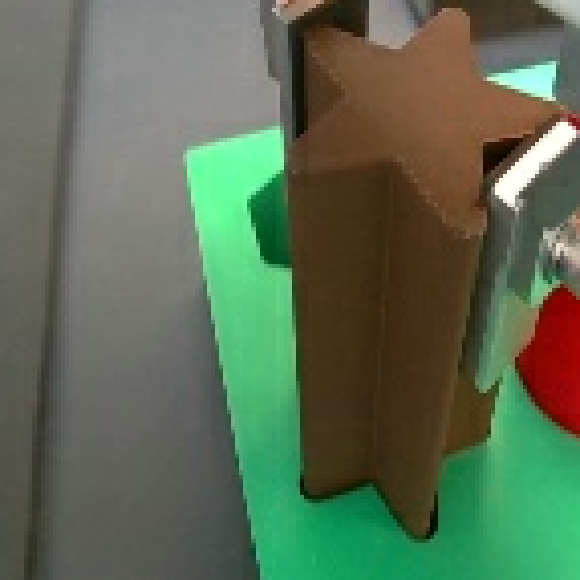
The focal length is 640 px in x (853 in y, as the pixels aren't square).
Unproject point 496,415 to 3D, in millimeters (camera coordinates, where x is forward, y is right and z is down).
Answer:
(179, 60, 27)

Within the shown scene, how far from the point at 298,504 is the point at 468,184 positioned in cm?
8.5

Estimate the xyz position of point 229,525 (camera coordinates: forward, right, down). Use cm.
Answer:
(22.4, -2.2, 6.3)

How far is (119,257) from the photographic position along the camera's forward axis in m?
0.304

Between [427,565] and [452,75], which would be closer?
[452,75]

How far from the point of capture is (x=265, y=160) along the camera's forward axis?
252mm

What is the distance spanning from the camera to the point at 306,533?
6.45 inches

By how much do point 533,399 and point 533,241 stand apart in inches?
3.41

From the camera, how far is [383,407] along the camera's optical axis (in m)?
0.155

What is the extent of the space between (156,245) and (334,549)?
17.6 centimetres

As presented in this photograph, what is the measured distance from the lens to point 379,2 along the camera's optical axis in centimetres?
42.1

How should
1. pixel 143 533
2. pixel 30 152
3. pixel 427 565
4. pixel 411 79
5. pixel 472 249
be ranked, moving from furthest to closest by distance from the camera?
pixel 30 152, pixel 143 533, pixel 427 565, pixel 411 79, pixel 472 249

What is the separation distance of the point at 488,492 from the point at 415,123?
0.271 ft

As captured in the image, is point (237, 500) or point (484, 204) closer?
point (484, 204)

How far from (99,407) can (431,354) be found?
0.550 ft

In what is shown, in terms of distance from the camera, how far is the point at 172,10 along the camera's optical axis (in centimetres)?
42.8

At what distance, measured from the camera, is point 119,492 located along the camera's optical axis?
23.5 centimetres

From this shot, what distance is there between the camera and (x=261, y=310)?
0.684 feet

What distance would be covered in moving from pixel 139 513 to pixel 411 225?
0.151 m

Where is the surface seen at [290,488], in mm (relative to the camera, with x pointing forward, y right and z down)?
(171, 0, 41)

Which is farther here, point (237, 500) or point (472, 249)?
point (237, 500)

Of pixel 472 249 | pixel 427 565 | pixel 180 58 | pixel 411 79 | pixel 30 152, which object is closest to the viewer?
pixel 472 249

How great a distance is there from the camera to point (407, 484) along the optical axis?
6.14 inches
